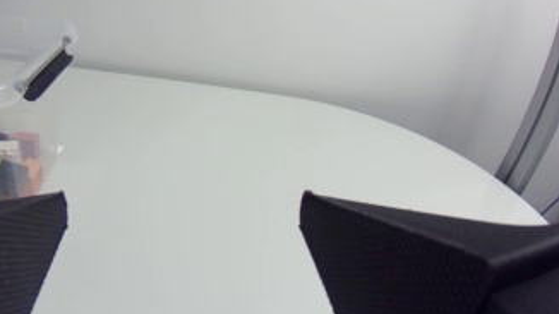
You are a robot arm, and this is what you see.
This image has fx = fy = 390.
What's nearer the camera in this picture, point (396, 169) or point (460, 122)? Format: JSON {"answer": "point (396, 169)"}
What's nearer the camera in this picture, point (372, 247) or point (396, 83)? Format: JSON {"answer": "point (372, 247)"}
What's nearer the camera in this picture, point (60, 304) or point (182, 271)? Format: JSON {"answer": "point (60, 304)"}
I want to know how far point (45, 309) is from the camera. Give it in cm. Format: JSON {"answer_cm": 28.1}
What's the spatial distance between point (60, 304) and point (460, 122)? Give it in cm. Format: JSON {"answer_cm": 86.2}
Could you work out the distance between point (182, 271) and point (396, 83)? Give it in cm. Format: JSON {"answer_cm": 59.2}
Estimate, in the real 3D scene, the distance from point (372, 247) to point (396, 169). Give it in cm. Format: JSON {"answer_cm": 56.1}
